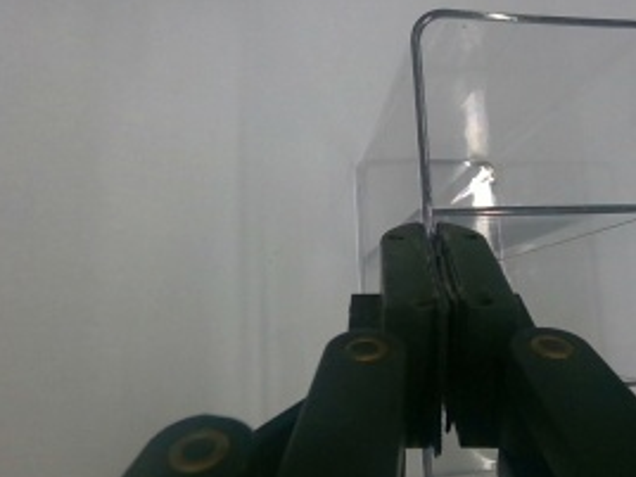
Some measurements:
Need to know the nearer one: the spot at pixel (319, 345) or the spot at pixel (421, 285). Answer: spot at pixel (421, 285)
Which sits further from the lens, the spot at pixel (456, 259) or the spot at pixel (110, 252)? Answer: spot at pixel (110, 252)
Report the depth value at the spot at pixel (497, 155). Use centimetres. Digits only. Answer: 21.3
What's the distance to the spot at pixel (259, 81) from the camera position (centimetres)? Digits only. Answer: 20.8
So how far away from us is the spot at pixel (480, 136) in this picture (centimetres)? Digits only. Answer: 21.1
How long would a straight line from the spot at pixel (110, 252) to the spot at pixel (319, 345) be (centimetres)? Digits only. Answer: 8.2
